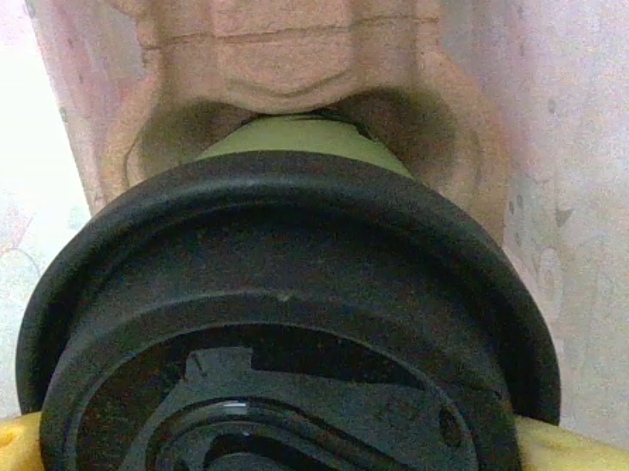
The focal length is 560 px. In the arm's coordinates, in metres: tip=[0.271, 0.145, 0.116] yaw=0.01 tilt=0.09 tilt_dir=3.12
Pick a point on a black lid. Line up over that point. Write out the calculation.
Black lid: pixel (286, 385)
Where the gripper would land: (277, 442)
Gap right in the picture ≈ 0.002 m
Gap up in the picture ≈ 0.024 m
Picture right, in the arm's axes = (cos(yaw), sin(yaw)) = (cos(0.01), sin(0.01)) = (1.000, 0.010)
Picture up, in the arm's axes = (-sin(yaw), cos(yaw)) = (-0.010, 1.000)
Move = gap right × picture right + gap up × picture up = 0.002 × (1.000, 0.010) + 0.024 × (-0.010, 1.000) = (0.002, 0.024) m
New position = tip + move = (0.271, 0.145) + (0.002, 0.024) = (0.273, 0.169) m
Length of the move = √(0.002² + 0.024²) = 0.024 m
Lined up to begin with (within 0.02 m)? 0.024 ≥ 0.02, so no
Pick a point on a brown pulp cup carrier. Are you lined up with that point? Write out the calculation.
Brown pulp cup carrier: pixel (286, 4)
Where the gripper would land: (277, 442)
Gap right in the picture ≈ -0.004 m
Gap up in the picture ≈ 0.064 m
Picture right, in the arm's axes = (cos(yaw), sin(yaw)) = (cos(0.01), sin(0.01)) = (1.000, 0.010)
Picture up, in the arm's axes = (-sin(yaw), cos(yaw)) = (-0.010, 1.000)
Move = gap right × picture right + gap up × picture up = -0.004 × (1.000, 0.010) + 0.064 × (-0.010, 1.000) = (-0.005, 0.064) m
New position = tip + move = (0.271, 0.145) + (-0.005, 0.064) = (0.266, 0.209) m
Length of the move = √((-0.005)² + 0.064²) = 0.064 m
Lined up (within 0.02 m)? 0.064 ≥ 0.02, so no
